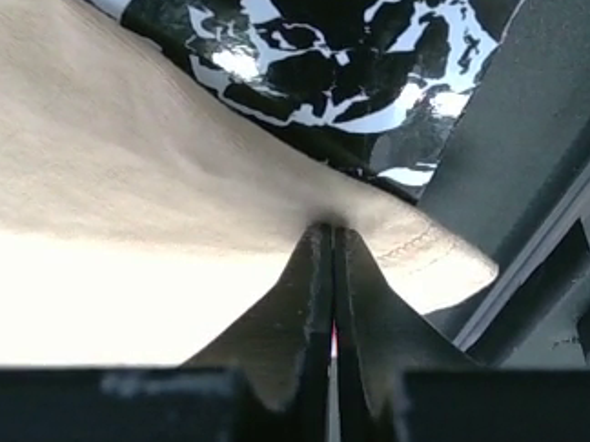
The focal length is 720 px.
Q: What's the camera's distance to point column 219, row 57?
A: Around 11.7 cm.
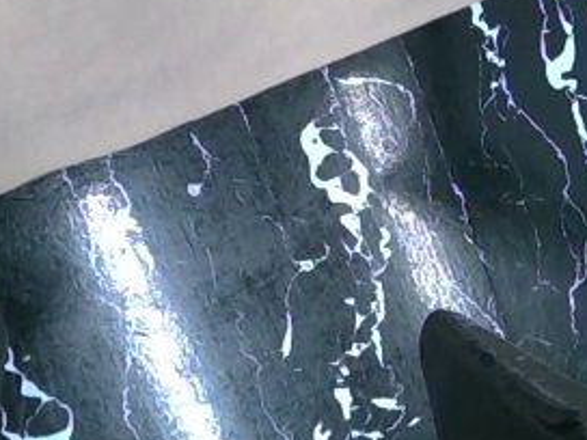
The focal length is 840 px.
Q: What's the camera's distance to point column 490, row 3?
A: Around 39.1 cm.
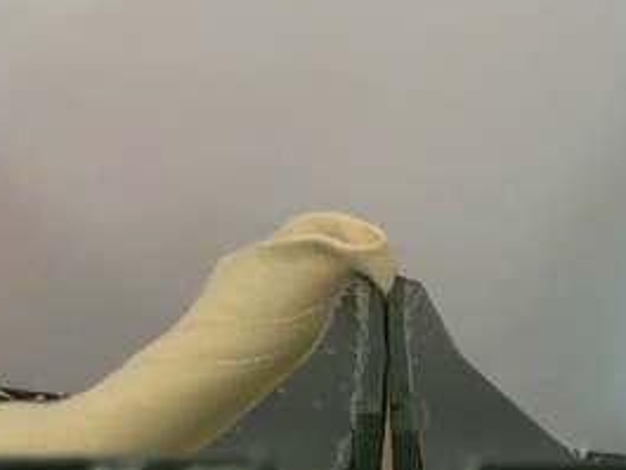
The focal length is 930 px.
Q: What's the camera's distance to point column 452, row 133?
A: Around 66.9 cm.
